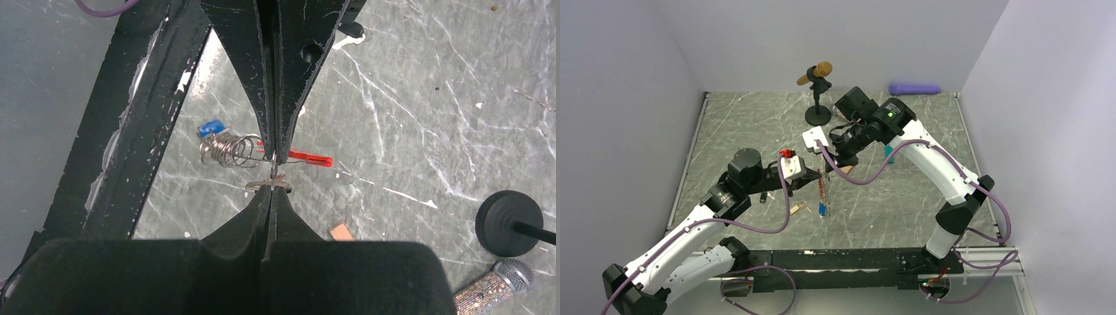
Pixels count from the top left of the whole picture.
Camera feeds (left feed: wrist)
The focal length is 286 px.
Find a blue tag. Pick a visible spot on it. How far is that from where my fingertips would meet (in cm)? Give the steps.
Where the fingertips would meet: pixel (272, 191), depth ~ 14.9 cm
Blue tag: pixel (212, 126), depth ~ 41.9 cm
Forward = object depth - fingertip depth = 41.9 - 14.9 = 27.0 cm
Right of the fingertips ~ -9.9 cm
Down from the fingertips ~ -6.3 cm
Straight-line distance = sqrt(forward**2 + right**2 + down**2) = sqrt(27.0**2 + (-9.9)**2 + (-6.3)**2) = 29.4 cm
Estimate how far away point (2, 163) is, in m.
0.393
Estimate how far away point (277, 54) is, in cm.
11.0
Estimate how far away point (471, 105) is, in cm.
45.6
